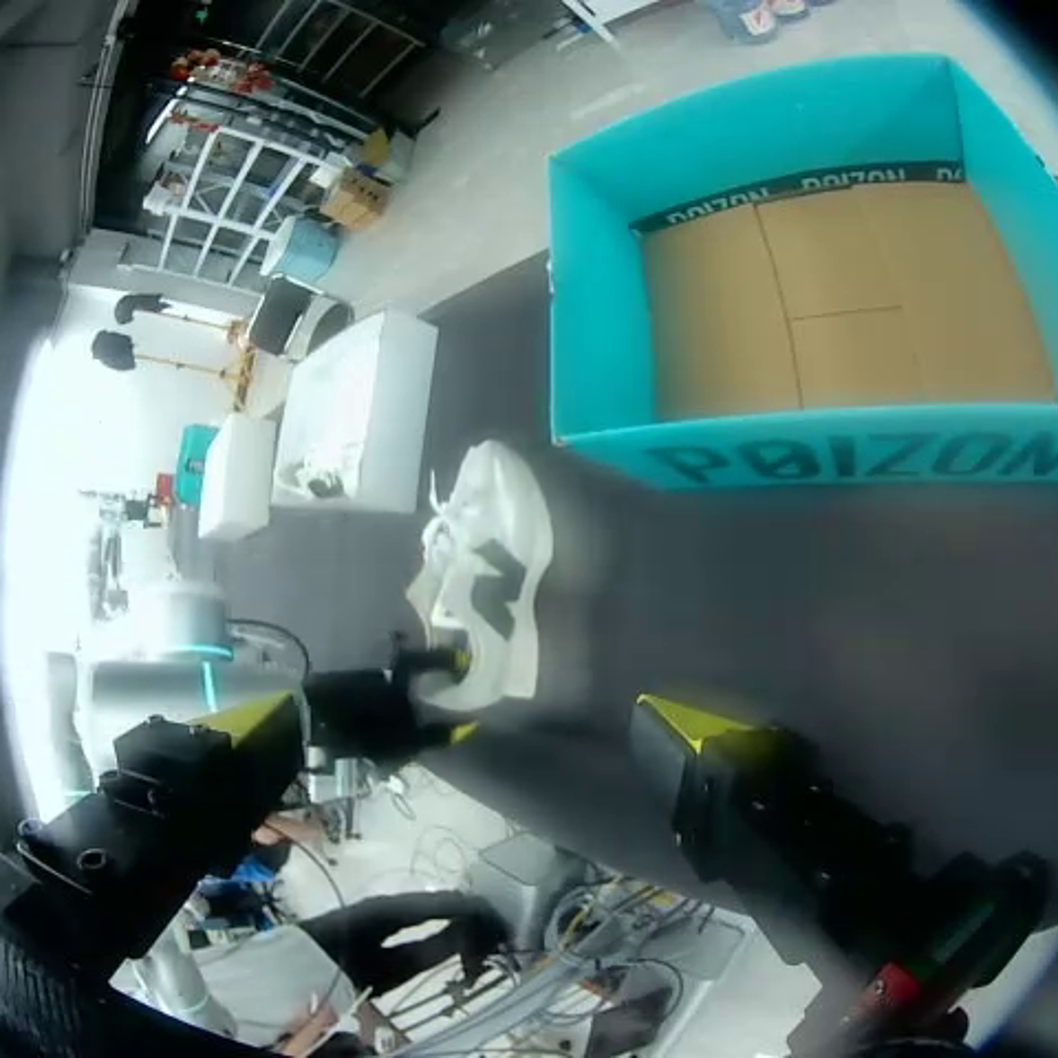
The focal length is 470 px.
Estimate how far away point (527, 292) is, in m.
0.538
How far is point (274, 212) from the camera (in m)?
3.164
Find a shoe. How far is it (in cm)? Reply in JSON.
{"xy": [490, 541], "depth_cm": 45.9}
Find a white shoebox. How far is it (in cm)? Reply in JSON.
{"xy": [391, 375], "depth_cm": 62.1}
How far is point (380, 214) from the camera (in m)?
2.673
